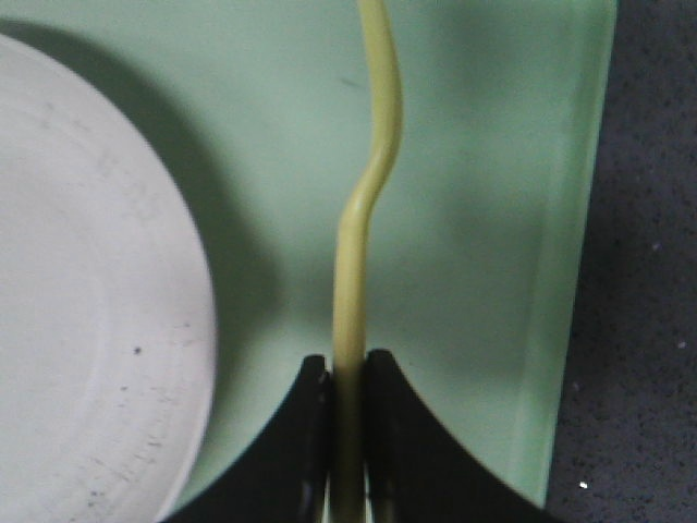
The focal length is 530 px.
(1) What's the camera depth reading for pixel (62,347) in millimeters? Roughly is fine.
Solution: Estimated at 183 mm.
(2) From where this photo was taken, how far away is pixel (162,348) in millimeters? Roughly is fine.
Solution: Maybe 183 mm.
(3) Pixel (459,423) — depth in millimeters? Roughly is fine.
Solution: Around 189 mm.
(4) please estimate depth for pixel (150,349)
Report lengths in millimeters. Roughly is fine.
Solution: Around 184 mm.
